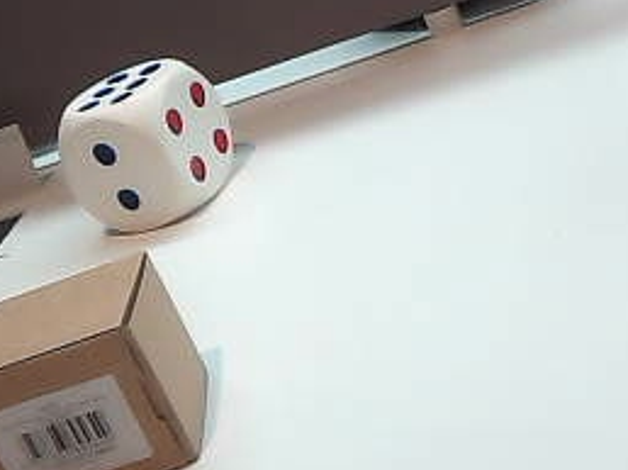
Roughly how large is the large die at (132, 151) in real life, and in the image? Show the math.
Actual size ≈ 10.7 cm
Edge pixels: (68, 184), (223, 107)
Apparent size = √((223 - 68)² + (184 - 107)²) = 173 px
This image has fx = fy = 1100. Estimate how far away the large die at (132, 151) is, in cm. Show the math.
Depth = focal length × actual size / apparent size = 1100 × 10.7 / 173 = 68.0 cm
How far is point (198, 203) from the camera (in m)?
0.67
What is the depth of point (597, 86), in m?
0.60
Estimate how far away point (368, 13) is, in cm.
76.9
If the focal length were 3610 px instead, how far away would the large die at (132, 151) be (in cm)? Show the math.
Depth = focal length × actual size / apparent size = 3610 × 10.7 / 173 = 223.3 cm
